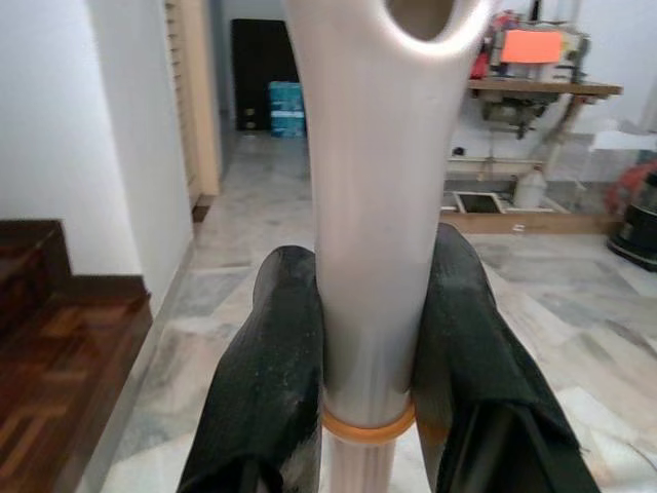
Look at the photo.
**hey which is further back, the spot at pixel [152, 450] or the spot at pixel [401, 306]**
spot at pixel [152, 450]

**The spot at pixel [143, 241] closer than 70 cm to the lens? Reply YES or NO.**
NO

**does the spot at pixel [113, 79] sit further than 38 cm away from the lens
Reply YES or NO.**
YES

